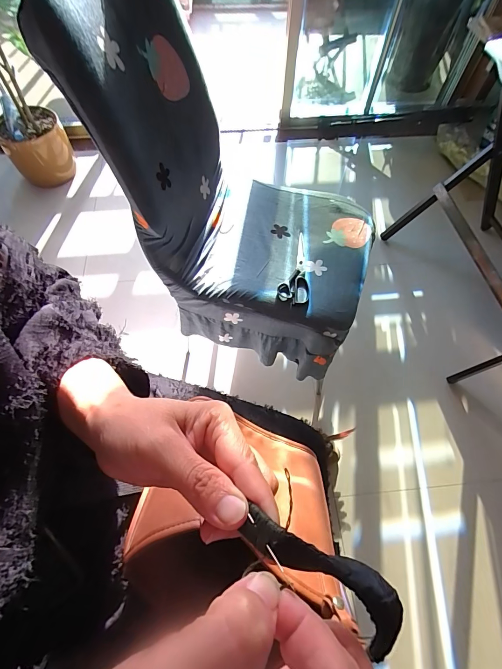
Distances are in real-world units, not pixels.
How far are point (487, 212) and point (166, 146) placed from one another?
1407 millimetres

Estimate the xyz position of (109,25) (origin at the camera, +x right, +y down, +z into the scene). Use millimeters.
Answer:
(-198, -433, 466)

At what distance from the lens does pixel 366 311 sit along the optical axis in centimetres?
122.7

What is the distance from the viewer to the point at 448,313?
120.5 centimetres

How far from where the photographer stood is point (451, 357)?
1.118 metres

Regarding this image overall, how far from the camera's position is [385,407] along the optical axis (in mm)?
1080

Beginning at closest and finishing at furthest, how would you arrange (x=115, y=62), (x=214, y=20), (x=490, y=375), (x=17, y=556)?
(x=17, y=556)
(x=115, y=62)
(x=490, y=375)
(x=214, y=20)

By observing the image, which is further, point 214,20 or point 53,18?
point 214,20

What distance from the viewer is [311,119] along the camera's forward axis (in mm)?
1769

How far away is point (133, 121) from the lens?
1.746 feet

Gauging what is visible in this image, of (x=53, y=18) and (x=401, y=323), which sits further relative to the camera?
(x=401, y=323)

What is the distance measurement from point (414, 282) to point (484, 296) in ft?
0.763

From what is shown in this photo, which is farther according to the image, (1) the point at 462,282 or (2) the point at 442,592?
(1) the point at 462,282

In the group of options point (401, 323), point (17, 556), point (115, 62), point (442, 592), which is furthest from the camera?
point (401, 323)

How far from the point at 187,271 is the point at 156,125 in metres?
0.279

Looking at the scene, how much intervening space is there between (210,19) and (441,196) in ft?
5.892

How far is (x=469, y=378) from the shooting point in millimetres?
1078

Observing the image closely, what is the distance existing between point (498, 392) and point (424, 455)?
33.0 centimetres

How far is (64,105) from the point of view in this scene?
1330 millimetres

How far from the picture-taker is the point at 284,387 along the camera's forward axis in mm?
1127

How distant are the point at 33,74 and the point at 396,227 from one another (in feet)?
5.016

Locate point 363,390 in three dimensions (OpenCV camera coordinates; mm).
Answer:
(375, 186, 1113)

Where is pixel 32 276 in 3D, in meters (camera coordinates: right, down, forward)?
(-0.181, -0.048, 0.277)
